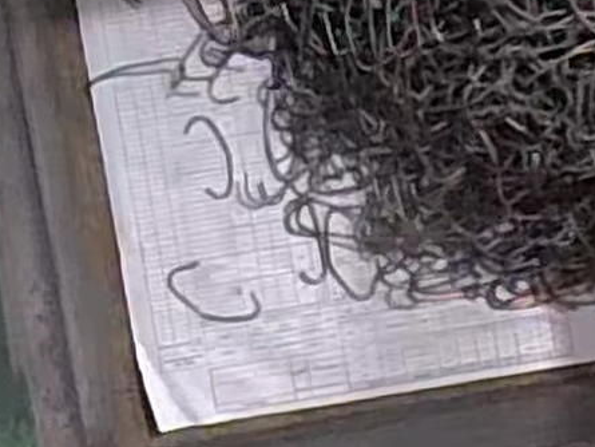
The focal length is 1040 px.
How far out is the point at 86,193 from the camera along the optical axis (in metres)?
0.395

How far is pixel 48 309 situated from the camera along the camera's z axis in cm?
29.1

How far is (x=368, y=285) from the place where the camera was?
0.413m

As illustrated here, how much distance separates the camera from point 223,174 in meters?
0.403

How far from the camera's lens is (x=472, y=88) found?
0.384 m

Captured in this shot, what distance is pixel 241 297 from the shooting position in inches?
15.99

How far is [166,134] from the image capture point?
0.399 meters

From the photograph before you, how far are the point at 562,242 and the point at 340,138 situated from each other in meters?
0.094

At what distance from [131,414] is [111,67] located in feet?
0.439

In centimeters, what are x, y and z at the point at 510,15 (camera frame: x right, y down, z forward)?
(7.4, -7.3, 38.3)

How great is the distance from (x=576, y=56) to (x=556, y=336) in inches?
4.42

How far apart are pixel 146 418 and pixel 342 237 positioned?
4.13 inches

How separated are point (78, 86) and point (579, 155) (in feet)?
0.607

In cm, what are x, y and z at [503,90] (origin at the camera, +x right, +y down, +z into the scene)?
(7.2, -4.7, 38.2)

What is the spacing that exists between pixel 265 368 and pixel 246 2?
14.1cm

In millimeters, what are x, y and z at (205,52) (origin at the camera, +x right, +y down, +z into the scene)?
(-36, -65, 399)

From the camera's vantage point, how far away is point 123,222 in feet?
1.306

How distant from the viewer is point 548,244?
1.343 feet
